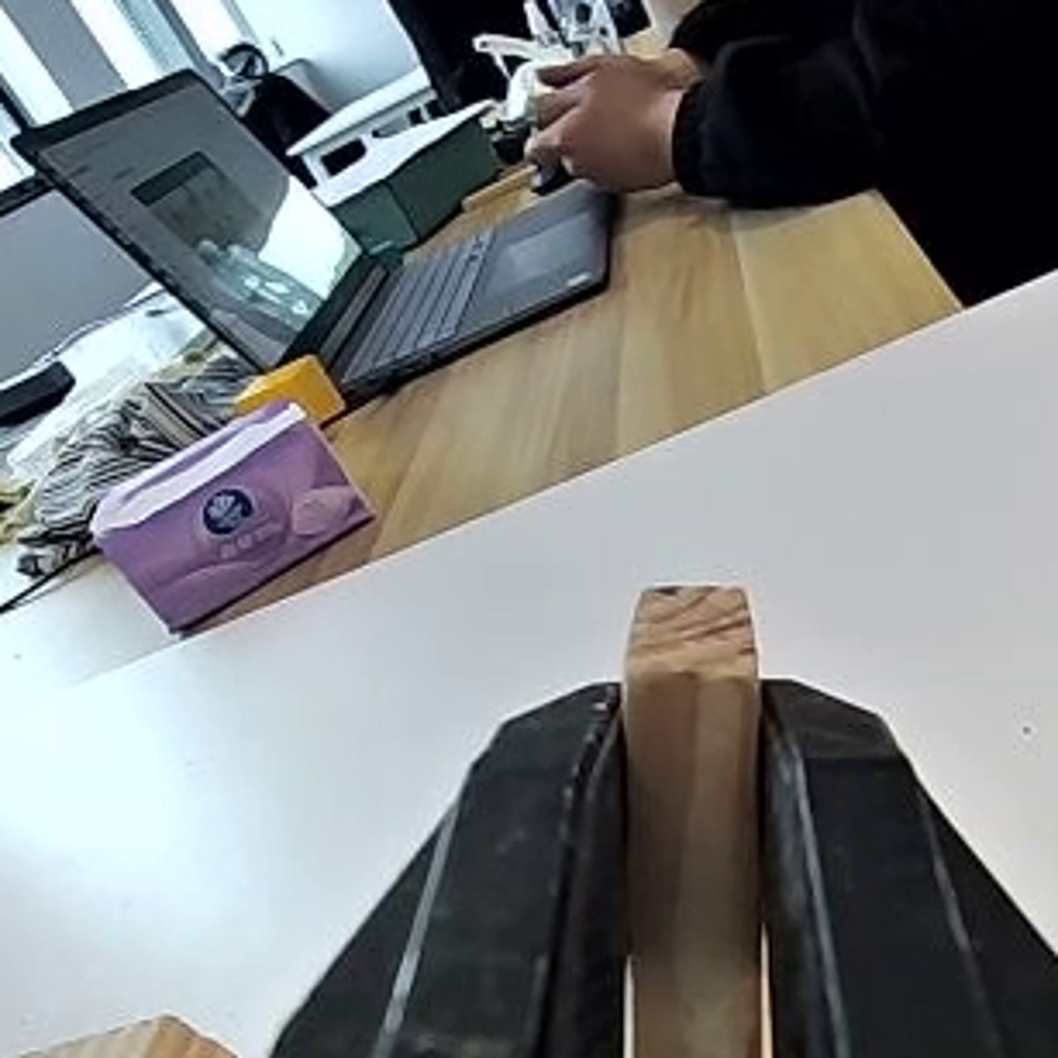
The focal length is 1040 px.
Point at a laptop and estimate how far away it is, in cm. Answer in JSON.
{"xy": [160, 163], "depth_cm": 82.4}
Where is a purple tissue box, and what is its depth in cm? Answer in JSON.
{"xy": [260, 494], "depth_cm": 55.1}
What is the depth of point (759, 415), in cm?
43.5
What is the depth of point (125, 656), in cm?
58.0
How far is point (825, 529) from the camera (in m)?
0.349
